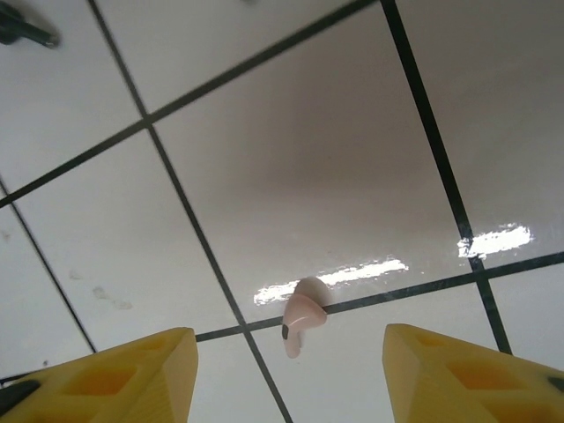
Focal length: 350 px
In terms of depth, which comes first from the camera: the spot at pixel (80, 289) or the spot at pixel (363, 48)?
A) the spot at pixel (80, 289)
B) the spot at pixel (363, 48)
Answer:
B) the spot at pixel (363, 48)
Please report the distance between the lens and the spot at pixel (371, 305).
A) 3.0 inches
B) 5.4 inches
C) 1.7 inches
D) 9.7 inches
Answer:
B) 5.4 inches
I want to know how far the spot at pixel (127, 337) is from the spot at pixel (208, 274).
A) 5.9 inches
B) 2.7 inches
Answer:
B) 2.7 inches
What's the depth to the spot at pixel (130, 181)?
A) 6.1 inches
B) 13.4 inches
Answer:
A) 6.1 inches
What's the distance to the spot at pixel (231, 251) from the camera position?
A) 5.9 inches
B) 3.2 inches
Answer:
A) 5.9 inches
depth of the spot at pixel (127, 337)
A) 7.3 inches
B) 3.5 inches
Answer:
A) 7.3 inches
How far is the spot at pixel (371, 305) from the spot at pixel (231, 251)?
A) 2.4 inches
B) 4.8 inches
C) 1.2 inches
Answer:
A) 2.4 inches
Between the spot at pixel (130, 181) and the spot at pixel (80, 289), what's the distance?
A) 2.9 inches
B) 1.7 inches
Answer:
A) 2.9 inches
